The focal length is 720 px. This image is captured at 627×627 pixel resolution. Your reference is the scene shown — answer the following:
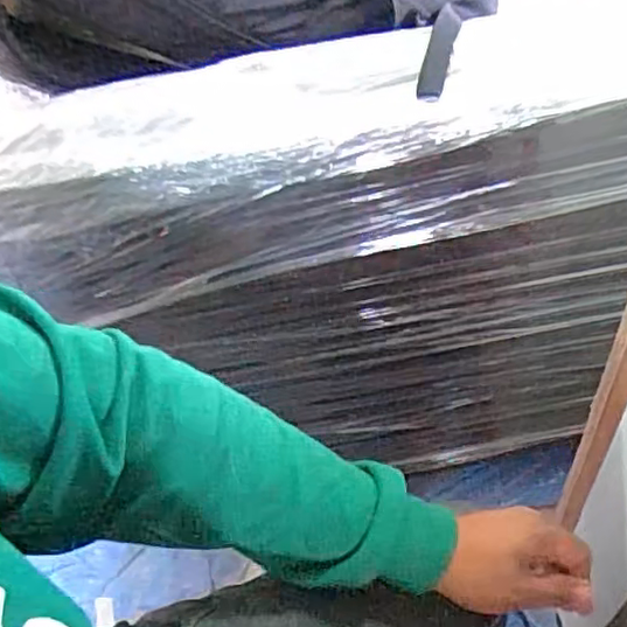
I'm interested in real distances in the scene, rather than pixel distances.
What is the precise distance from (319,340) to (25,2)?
35.4cm

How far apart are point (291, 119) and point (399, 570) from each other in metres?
0.329

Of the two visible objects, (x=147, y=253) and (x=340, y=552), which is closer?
(x=340, y=552)

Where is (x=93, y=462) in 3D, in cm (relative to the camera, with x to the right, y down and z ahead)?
(-11.4, 8.1, 38.9)

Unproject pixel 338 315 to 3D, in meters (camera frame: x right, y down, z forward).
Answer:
(0.025, 0.007, 0.688)

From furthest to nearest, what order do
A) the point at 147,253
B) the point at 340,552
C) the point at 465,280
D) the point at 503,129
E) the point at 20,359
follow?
the point at 465,280 > the point at 147,253 > the point at 503,129 > the point at 340,552 > the point at 20,359

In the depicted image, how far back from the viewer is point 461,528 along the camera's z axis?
0.485 m

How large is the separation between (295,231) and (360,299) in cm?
10.3

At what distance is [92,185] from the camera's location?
0.556 meters

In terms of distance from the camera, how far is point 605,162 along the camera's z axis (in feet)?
1.895

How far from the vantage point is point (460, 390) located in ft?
2.668

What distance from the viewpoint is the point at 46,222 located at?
0.571m

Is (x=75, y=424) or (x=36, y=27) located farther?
(x=36, y=27)

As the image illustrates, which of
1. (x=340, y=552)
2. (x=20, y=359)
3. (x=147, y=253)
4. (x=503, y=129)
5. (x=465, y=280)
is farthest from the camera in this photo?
(x=465, y=280)

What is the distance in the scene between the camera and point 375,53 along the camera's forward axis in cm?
58.0

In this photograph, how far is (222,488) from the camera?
426mm

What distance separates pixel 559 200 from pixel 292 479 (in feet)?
1.082

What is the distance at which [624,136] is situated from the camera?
22.04 inches

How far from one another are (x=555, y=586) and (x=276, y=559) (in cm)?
19.1

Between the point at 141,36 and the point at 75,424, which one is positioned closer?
the point at 75,424

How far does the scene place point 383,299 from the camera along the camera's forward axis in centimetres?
67.7

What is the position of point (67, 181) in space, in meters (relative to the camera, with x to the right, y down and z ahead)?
(-0.170, -0.086, 0.556)

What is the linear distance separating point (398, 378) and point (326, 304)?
0.150 m
